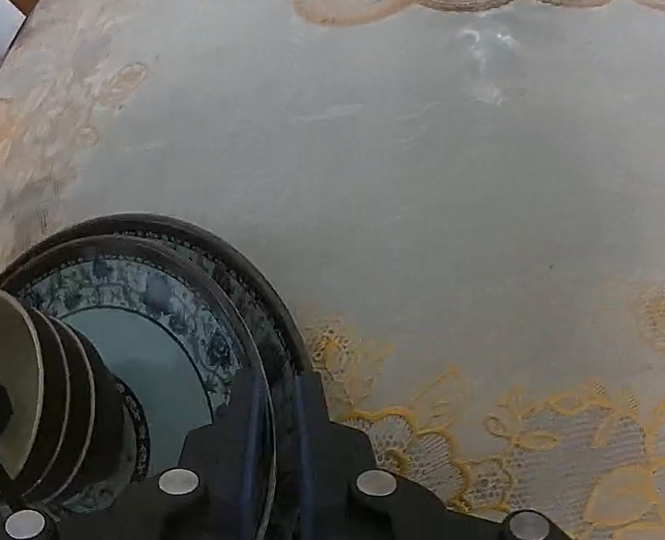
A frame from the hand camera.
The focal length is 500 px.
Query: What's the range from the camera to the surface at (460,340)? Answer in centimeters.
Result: Close to 15.2 centimeters.
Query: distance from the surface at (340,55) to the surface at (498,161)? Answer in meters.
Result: It comes to 0.091 meters.
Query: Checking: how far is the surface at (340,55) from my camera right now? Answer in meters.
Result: The depth is 0.214 meters.
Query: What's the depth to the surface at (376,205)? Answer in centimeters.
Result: Depth: 17.8 centimeters.
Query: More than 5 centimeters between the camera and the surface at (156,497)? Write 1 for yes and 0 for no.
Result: 1
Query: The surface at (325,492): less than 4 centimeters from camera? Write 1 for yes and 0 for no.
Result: 0
